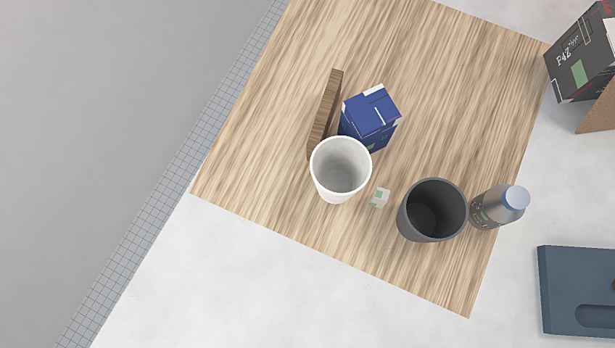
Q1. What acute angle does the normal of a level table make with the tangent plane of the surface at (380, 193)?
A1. 89°.

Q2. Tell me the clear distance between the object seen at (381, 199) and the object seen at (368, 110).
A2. 0.055m.

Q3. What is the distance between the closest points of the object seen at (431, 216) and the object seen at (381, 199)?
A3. 0.017m.

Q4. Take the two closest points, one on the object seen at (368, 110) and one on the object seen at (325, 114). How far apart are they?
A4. 0.014m.

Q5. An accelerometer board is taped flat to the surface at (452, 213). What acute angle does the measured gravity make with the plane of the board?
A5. 6°.

